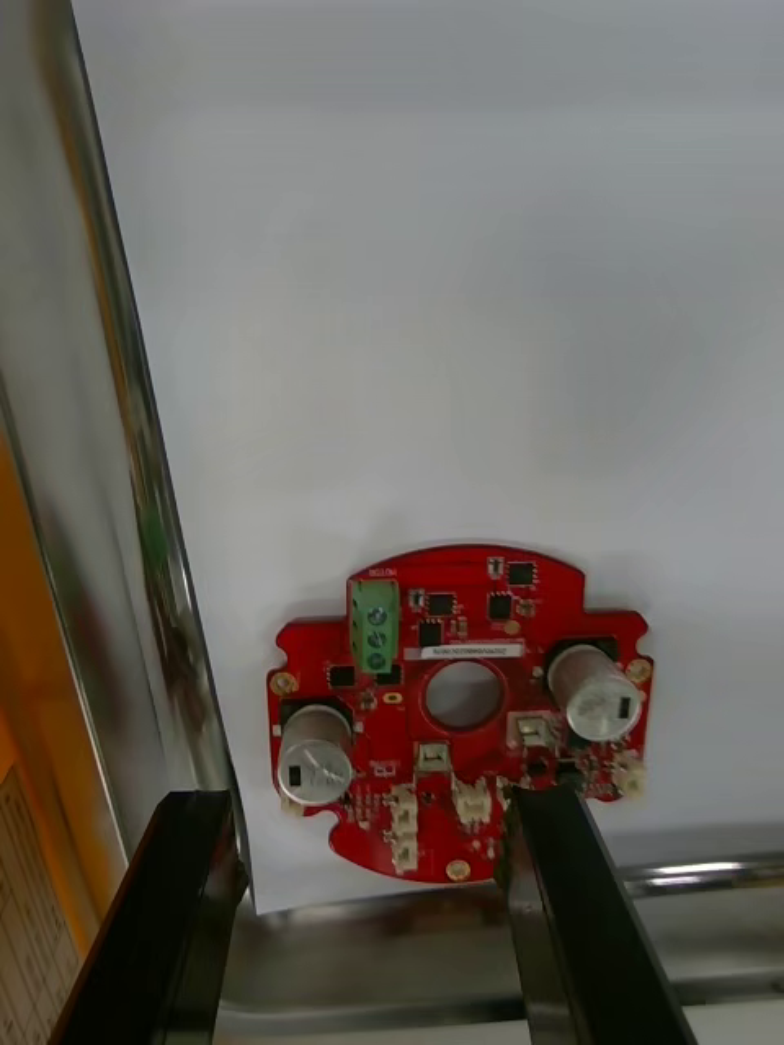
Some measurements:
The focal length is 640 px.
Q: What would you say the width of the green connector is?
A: approximately 10 millimeters
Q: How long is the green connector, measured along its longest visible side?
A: approximately 22 millimeters
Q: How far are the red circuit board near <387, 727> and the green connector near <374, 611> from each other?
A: approximately 31 millimeters
